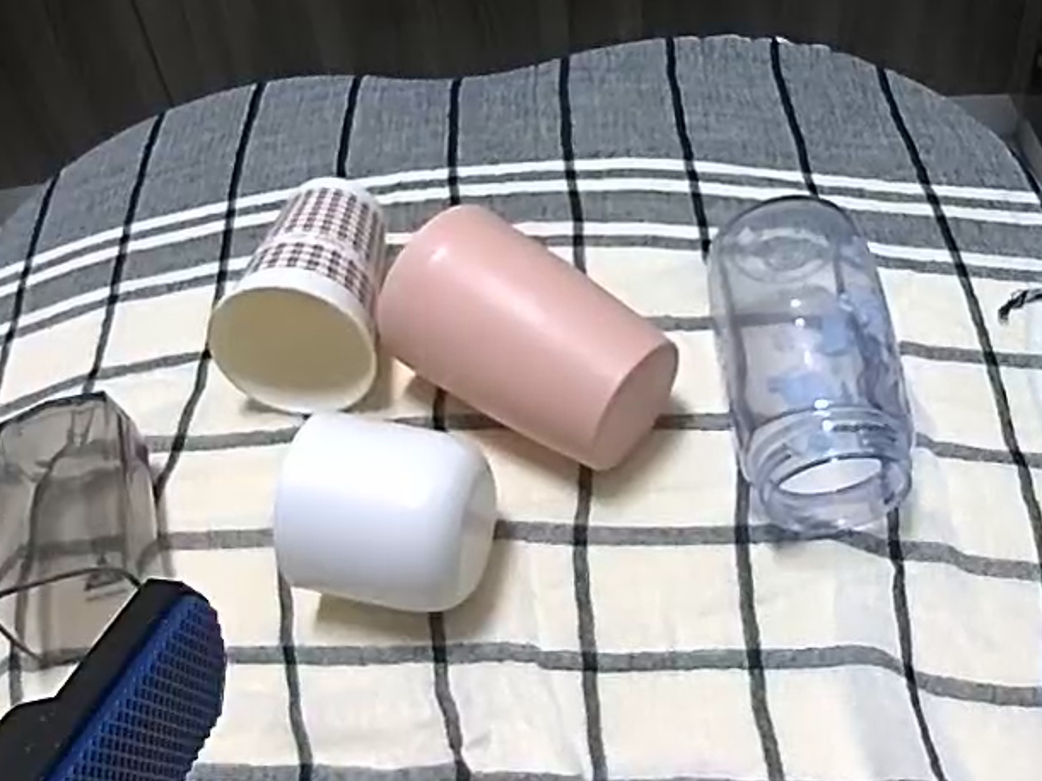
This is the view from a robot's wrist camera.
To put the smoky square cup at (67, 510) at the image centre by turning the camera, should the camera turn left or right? Left.
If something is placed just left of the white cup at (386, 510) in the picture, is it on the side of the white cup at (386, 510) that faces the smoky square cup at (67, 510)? Yes.
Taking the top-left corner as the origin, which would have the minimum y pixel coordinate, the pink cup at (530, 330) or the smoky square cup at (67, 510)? The pink cup.
